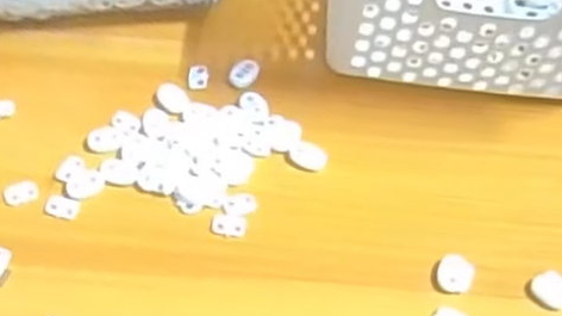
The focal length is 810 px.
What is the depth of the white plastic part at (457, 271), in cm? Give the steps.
Edge pixels: (434, 274), (475, 273)
True size ≈ 2.3 cm
Size in the image = √((475 − 434)² + (274 − 273)²) = 41 px
Distance = focal length × true size ÷ size in the image = 810 × 2.3 ÷ 41 = 45.4 cm
